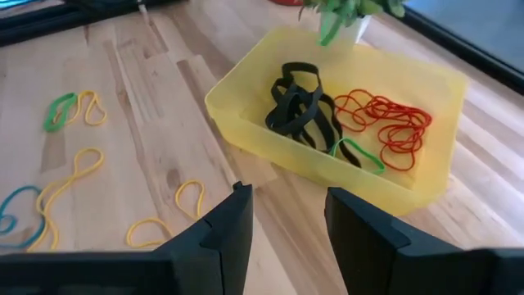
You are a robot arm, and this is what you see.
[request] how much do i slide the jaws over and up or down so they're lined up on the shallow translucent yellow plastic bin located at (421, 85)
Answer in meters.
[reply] Right 0.199 metres, up 0.008 metres
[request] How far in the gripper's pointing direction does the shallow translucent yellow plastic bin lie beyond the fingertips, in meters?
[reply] Approx. 0.273 metres
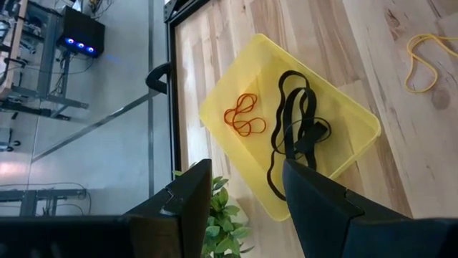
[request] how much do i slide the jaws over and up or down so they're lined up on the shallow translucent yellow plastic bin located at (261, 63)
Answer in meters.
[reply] Right 0.047 metres, up 0.026 metres
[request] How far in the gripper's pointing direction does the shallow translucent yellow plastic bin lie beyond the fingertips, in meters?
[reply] Approx. 0.358 metres
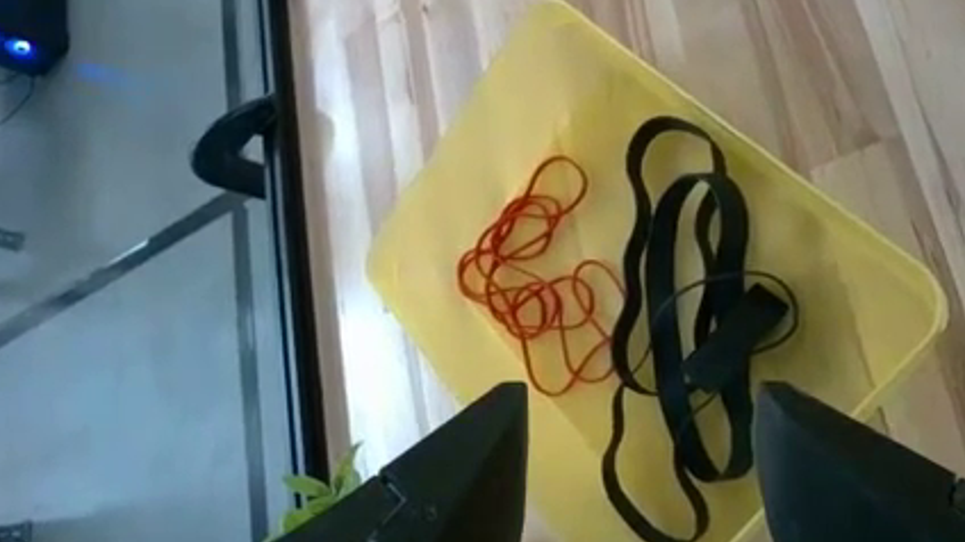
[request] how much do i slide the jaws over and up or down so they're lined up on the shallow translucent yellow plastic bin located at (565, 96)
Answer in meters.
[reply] Left 0.024 metres, up 0.017 metres
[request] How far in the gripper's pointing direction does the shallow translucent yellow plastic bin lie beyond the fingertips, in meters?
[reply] Approx. 0.344 metres
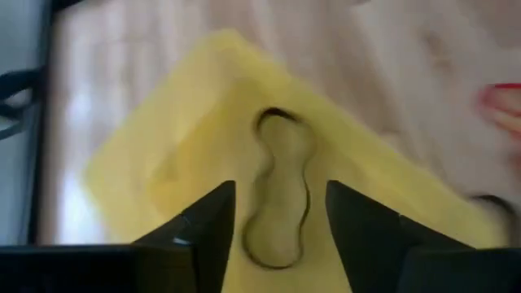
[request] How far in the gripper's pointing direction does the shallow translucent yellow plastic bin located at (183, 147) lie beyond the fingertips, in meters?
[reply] Approx. 0.170 metres
